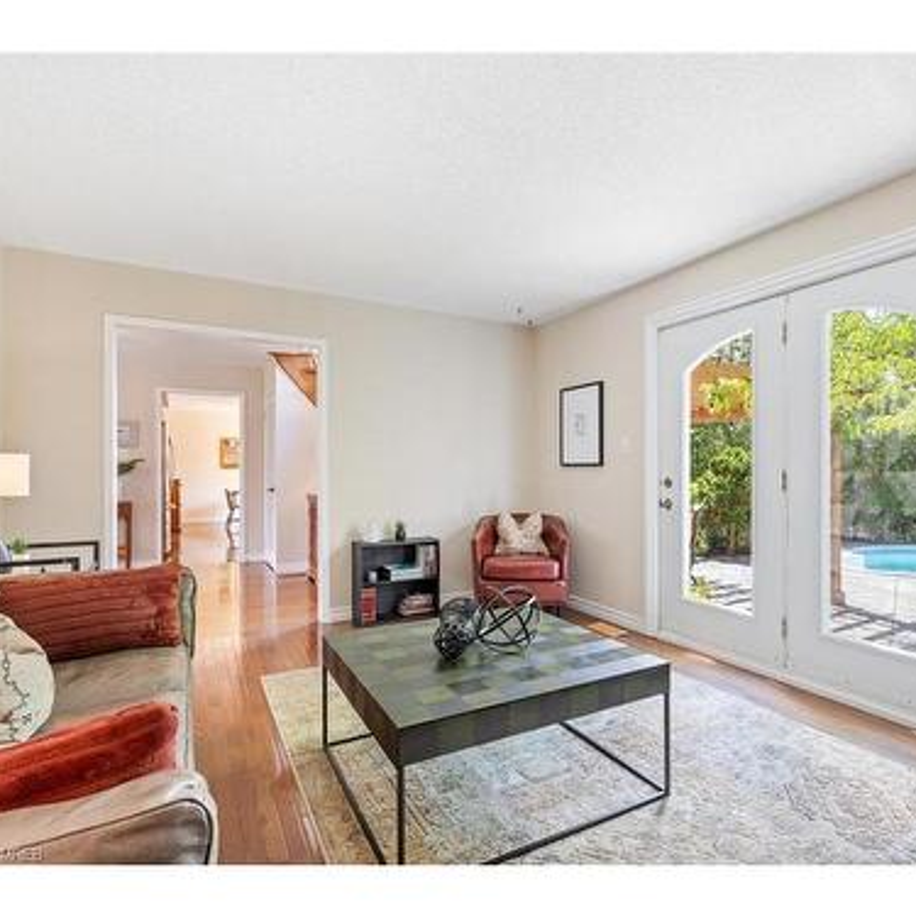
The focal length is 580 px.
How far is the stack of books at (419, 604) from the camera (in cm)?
435.9
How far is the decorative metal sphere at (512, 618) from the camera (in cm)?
221.3
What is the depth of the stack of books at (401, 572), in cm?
430.5
